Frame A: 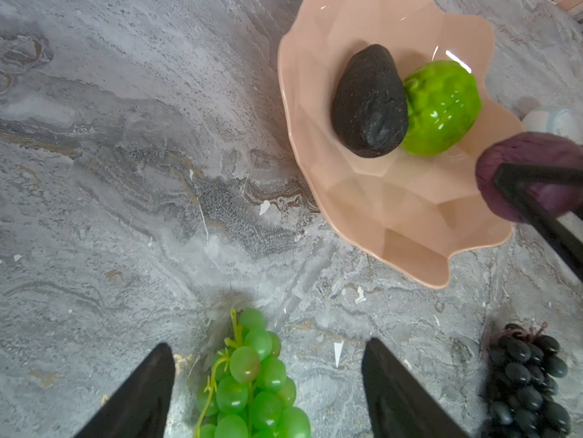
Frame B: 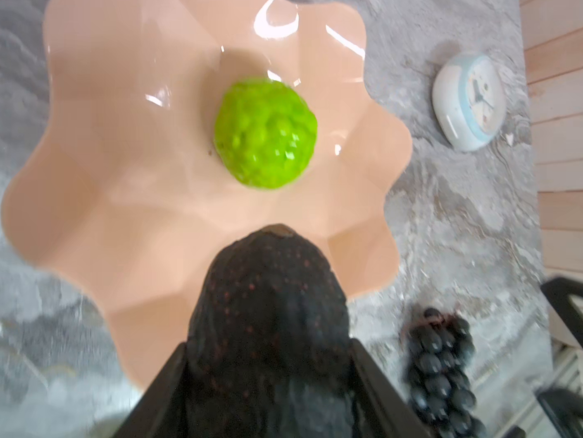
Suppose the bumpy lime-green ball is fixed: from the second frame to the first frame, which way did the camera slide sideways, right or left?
left

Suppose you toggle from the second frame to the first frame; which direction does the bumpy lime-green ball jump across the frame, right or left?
right

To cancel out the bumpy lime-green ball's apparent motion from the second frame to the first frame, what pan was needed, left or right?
right

